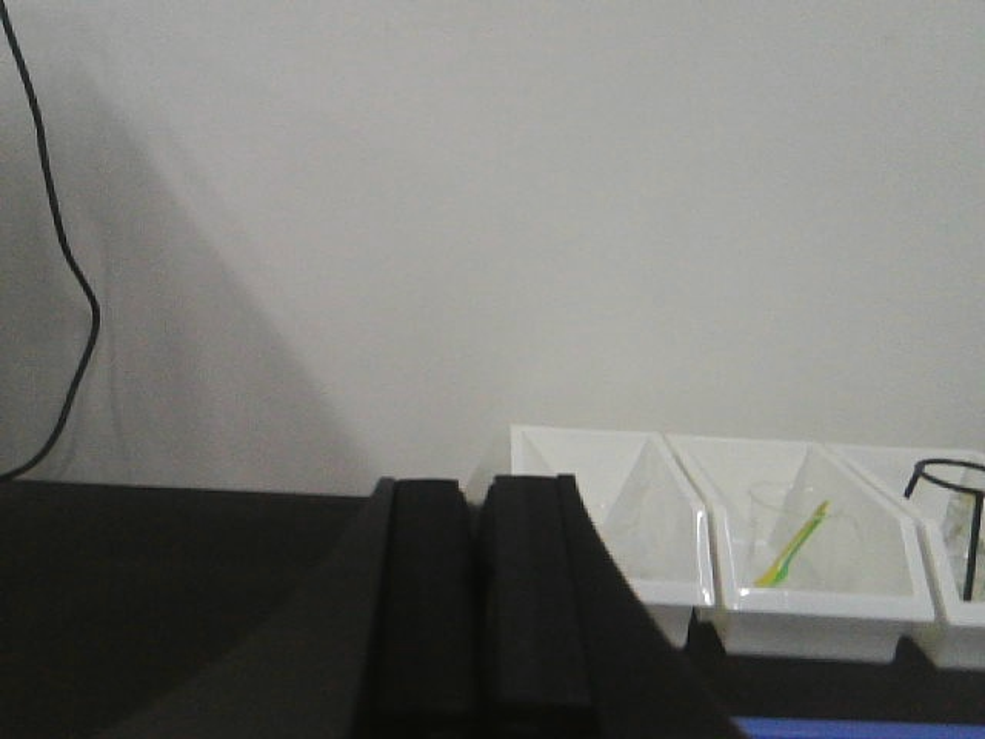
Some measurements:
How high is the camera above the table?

35.6 centimeters.

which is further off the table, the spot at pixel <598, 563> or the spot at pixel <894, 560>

The spot at pixel <598, 563>.

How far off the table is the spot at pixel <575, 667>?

31.0 centimeters.

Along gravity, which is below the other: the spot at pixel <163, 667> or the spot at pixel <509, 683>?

The spot at pixel <163, 667>.

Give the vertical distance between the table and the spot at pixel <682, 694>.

31.1 centimeters.

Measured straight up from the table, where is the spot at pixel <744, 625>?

2.8 centimeters.

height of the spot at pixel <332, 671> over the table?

31.1 centimeters.

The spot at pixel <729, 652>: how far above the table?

0.0 centimeters.

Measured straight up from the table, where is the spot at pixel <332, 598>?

31.0 centimeters.

